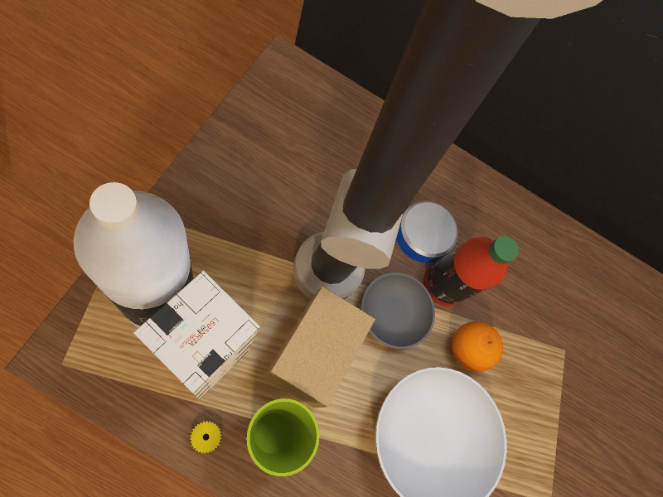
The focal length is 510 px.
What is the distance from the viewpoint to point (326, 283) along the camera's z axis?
2.142 feet

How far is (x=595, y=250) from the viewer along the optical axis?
802 millimetres

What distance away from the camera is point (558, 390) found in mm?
714

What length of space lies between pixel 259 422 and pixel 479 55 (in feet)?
1.653

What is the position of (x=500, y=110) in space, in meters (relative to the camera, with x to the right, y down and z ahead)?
(0.286, -0.233, 0.855)

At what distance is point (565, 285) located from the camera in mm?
771

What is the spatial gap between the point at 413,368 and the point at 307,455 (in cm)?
21.1

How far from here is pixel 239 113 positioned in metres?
0.742

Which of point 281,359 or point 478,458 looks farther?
point 478,458

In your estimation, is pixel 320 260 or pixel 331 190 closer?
pixel 320 260

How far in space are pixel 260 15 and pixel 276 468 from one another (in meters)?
1.678

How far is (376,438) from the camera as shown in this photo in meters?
0.588

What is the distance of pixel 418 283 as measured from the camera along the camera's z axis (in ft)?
2.268

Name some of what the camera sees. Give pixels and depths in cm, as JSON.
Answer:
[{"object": "bottle", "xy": [133, 249], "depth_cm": 38.1}, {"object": "can", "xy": [427, 232], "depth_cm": 70.8}, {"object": "cup", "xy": [283, 437], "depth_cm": 61.4}, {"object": "bowl", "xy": [399, 310], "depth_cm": 69.6}]

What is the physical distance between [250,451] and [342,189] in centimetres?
27.7

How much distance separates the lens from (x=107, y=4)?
5.551 ft

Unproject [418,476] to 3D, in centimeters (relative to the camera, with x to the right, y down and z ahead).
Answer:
(10.9, 28.4, 63.0)

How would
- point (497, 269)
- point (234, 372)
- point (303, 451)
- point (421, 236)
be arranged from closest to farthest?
point (303, 451)
point (497, 269)
point (234, 372)
point (421, 236)
